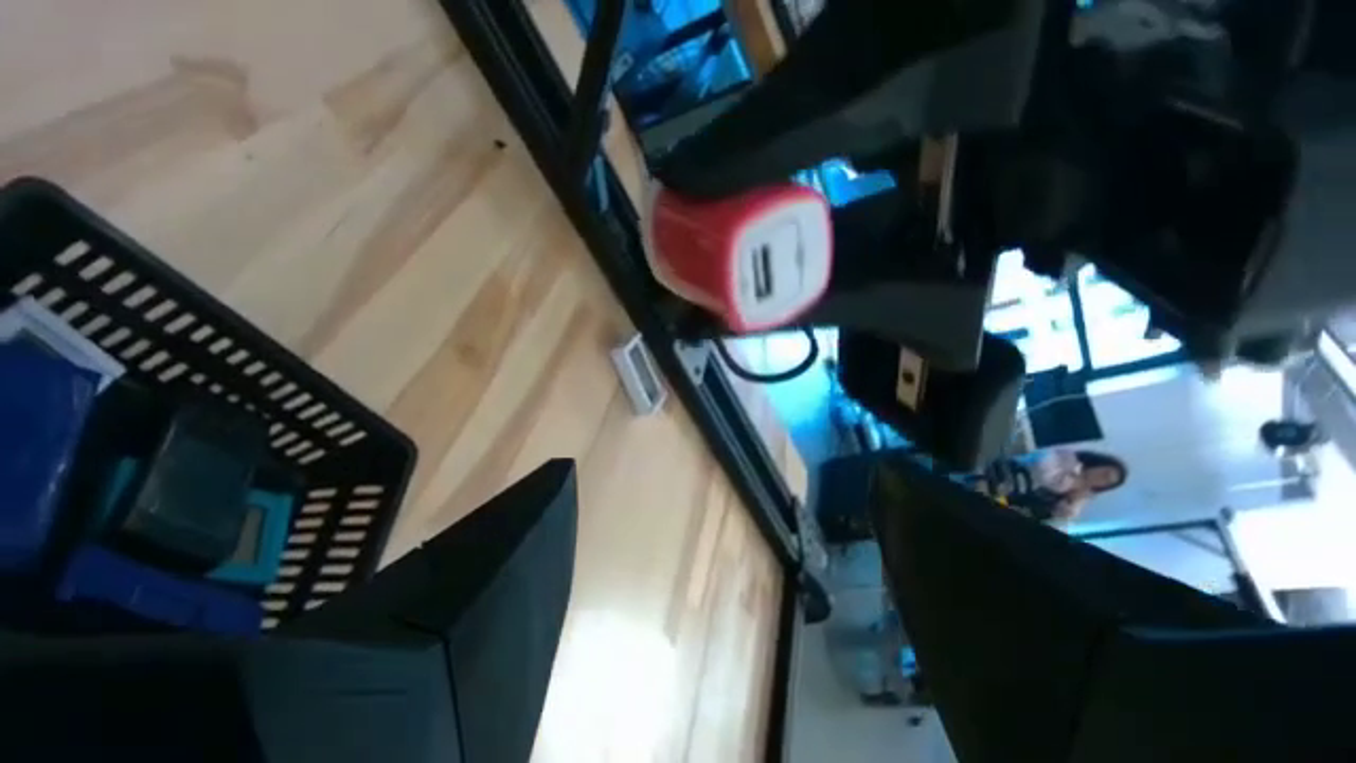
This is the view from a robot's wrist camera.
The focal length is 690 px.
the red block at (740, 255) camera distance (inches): 5.5
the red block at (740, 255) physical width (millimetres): 28
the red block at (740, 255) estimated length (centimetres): 4.1
